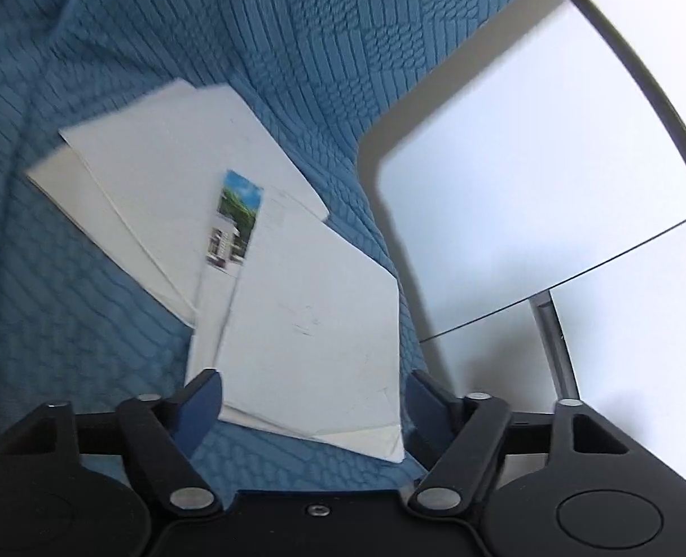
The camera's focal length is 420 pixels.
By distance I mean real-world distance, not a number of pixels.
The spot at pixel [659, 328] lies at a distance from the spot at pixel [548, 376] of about 13.4 cm.
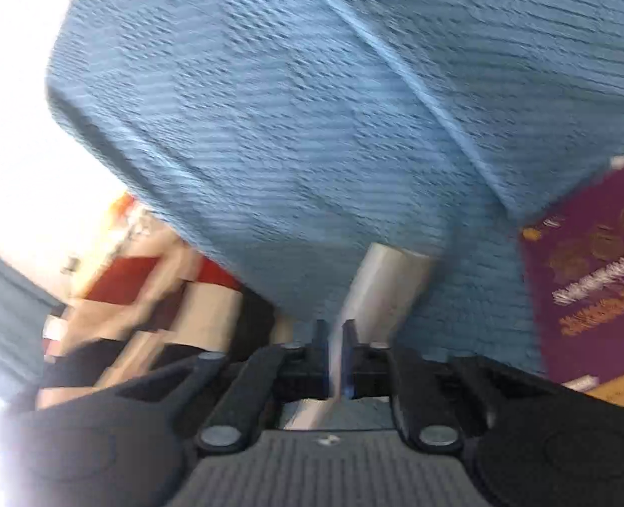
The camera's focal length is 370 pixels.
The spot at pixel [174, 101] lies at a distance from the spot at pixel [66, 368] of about 45.8 cm.
